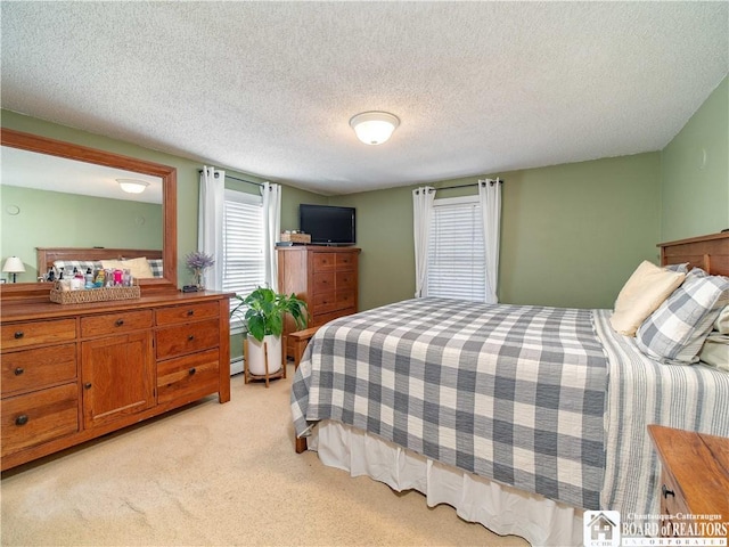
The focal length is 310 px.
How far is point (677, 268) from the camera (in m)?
1.957
